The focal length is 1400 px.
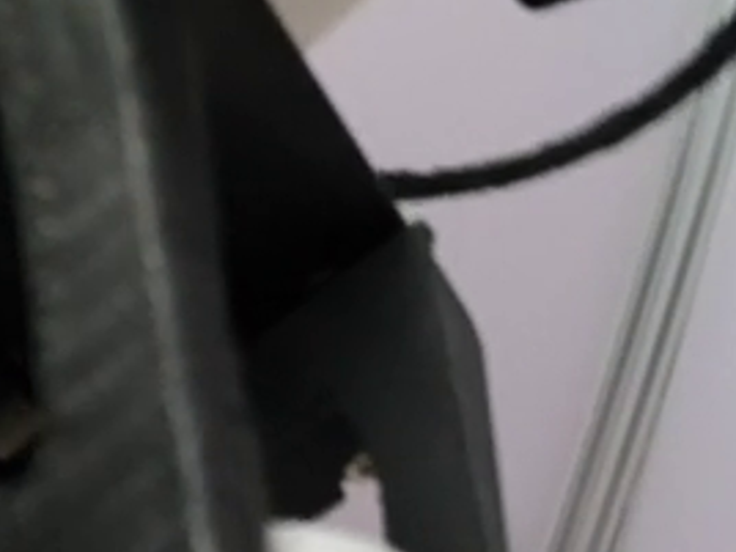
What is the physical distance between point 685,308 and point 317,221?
81.9 centimetres

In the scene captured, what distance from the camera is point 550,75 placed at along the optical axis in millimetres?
887

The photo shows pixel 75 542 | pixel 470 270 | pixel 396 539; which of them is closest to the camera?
pixel 75 542

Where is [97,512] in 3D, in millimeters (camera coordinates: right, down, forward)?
(-15, 13, 75)

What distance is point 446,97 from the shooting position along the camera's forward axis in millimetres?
856

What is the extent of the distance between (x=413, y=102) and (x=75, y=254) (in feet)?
2.533

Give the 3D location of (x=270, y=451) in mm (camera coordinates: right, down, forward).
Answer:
(-11, 20, 161)

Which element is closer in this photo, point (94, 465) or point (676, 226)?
point (94, 465)

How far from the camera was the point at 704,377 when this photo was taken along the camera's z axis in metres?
0.928

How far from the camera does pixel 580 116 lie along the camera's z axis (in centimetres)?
90.6

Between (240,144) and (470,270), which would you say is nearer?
(240,144)

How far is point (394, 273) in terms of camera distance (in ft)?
0.547

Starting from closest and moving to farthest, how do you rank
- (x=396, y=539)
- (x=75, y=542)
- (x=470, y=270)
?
(x=75, y=542) → (x=396, y=539) → (x=470, y=270)

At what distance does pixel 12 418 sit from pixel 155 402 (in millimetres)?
84

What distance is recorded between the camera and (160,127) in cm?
8.5

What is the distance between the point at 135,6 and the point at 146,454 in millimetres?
31

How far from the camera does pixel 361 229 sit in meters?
0.167

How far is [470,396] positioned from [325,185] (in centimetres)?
2.9

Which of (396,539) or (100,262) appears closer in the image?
(100,262)

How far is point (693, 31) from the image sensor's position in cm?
93.2

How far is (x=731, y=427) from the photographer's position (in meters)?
0.895

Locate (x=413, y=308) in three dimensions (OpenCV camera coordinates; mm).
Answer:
(5, 4, 163)

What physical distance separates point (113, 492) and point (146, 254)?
14 mm
